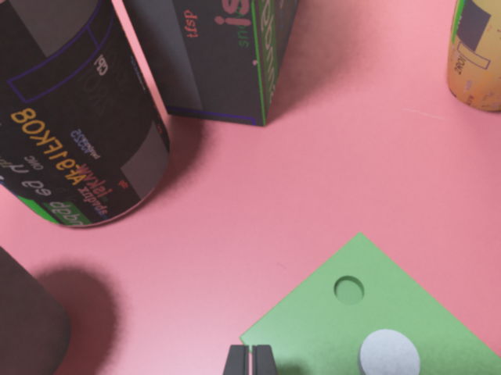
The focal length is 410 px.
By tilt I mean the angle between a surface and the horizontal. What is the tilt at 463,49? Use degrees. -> 81
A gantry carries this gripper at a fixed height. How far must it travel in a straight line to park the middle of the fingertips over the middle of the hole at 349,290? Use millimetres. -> 46
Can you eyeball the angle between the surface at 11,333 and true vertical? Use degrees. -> 7
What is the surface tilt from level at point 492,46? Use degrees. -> 84
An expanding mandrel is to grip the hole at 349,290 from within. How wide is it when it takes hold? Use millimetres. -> 11
